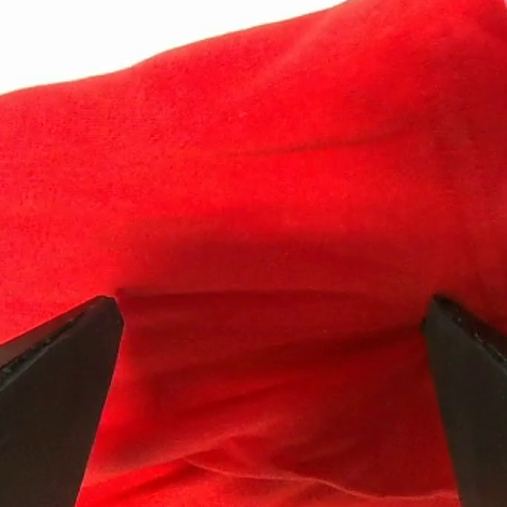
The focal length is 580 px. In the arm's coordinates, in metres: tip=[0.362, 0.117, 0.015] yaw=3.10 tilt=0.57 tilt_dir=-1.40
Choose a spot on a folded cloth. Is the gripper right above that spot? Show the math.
Folded cloth: pixel (268, 256)
Going straight down, the gripper lands at: (273, 313)
Gap right in the picture ≈ -0.002 m
Gap up in the picture ≈ 0.016 m
Picture right, in the arm's axes = (cos(yaw), sin(yaw)) = (cos(3.10), sin(3.10)) = (-0.999, 0.042)
Picture up, in the arm's axes = (-sin(yaw), cos(yaw)) = (-0.042, -0.999)
Move = gap right × picture right + gap up × picture up = -0.002 × (-0.999, 0.042) + 0.016 × (-0.042, -0.999) = (0.001, -0.016) m
Target = tip + move = (0.362, 0.117) + (0.001, -0.016) = (0.363, 0.101) m
Length of the move = √(0.001² + (-0.016)²) = 0.016 m
Lined up (within 0.02 m)? 0.016 < 0.02, so yes
